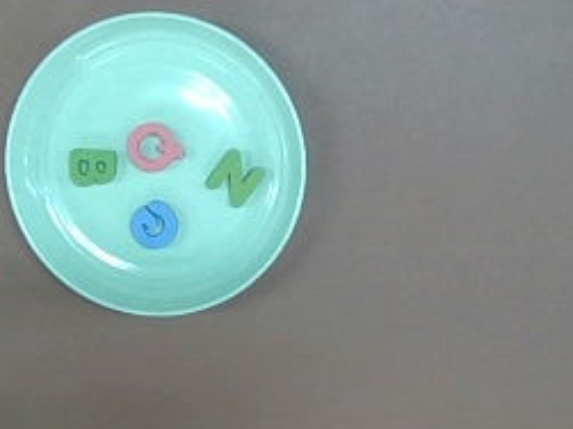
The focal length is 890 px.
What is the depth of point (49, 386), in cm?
64.1
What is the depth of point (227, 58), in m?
0.583
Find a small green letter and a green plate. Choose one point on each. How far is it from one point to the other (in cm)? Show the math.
Small green letter: pixel (227, 172), depth ~ 60.3 cm
Green plate: pixel (156, 149), depth ~ 60.2 cm
Difference across the image ~ 5.0 cm
Depth difference = 60.3 - 60.2 = 0.1 cm
Straight-line distance = sqrt(difference across the image**2 + depth difference**2) = sqrt(5.0**2 + 0.1**2) = 5.0 cm
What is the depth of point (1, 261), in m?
0.622
